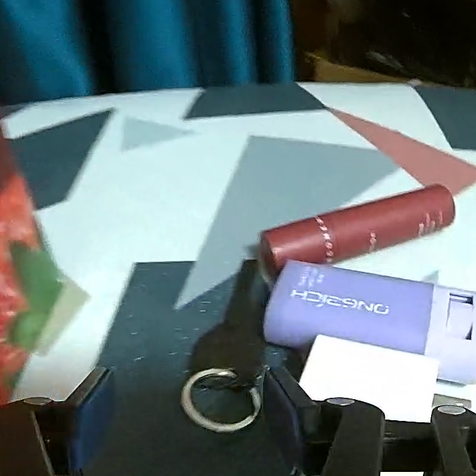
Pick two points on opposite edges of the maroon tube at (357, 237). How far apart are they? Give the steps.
True size ≈ 2.3 cm
Endpoints: (349, 207), (363, 255)
Size in pixels = √((363 - 349)² + (255 - 207)²) = 50 px
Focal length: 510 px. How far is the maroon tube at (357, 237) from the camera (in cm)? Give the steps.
Depth = focal length · true size / size in pixels = 510 · 2.3 / 50 = 23.5 cm
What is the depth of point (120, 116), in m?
0.399
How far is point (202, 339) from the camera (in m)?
0.213
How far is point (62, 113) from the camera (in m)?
0.426
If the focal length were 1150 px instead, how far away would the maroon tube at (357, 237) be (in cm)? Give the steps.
Depth = focal length · true size / size in pixels = 1150 · 2.3 / 50 = 52.9 cm
